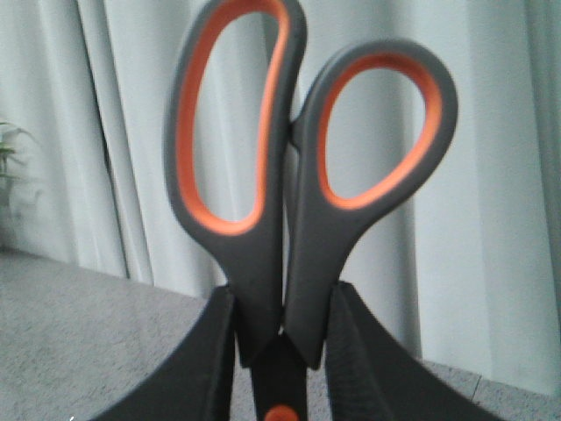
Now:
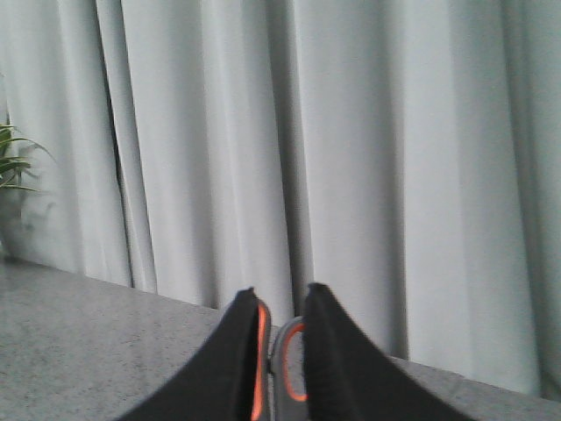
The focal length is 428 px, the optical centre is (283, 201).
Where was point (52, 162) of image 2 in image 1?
[37, 148]
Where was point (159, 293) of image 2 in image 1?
[156, 284]
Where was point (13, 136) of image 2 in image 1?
out of view
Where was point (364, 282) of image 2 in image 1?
[372, 276]
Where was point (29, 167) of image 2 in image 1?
[14, 153]
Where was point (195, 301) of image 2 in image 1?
[194, 293]
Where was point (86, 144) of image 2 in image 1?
[71, 128]
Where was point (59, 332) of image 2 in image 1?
[50, 332]
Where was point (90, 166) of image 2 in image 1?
[77, 152]
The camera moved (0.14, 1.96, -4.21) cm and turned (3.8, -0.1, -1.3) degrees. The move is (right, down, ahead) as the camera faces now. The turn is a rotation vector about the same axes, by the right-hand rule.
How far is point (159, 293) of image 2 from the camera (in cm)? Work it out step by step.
In image 1: (156, 284)
Lens distortion: small
Corrected for the turn = (156, 284) rotated by (-3.8, 0.1, 1.3) degrees = (153, 311)
Shift in y = 311 - 293 = 18 px
Pixels from centre = 311 - 201 = 110 px
Depth = (focal length * move down - pixels from centre * move ahead) / shift = (428 * 1.96 - 110 * (-4.21)) / 18 = (838.88 - (-463.1)) / 18 = 1301.98 / 18 = 72.3 cm
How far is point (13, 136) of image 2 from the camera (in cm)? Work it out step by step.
In image 1: out of view, so can't triangulate
Estimated depth: about 90.5 cm
